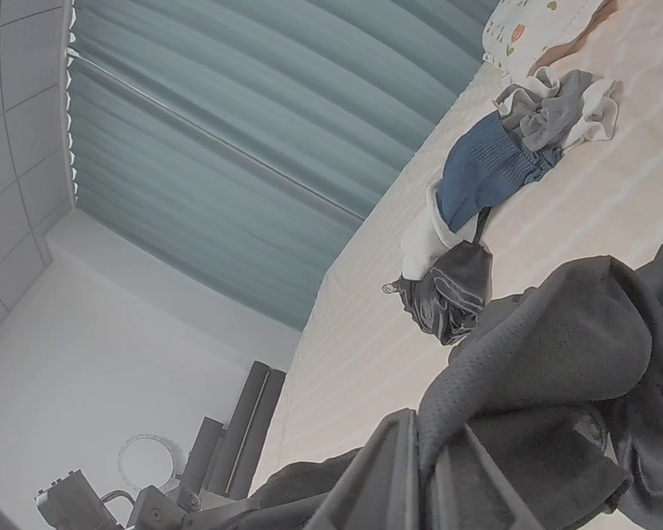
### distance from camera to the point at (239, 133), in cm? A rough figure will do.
193 cm, roughly.

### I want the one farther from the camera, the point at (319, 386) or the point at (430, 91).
The point at (430, 91), by depth.

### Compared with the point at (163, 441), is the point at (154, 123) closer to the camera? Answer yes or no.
yes

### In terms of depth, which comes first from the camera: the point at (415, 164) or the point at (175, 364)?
The point at (415, 164) sits closer.

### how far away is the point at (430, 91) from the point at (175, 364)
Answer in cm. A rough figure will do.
Roughly 305 cm.

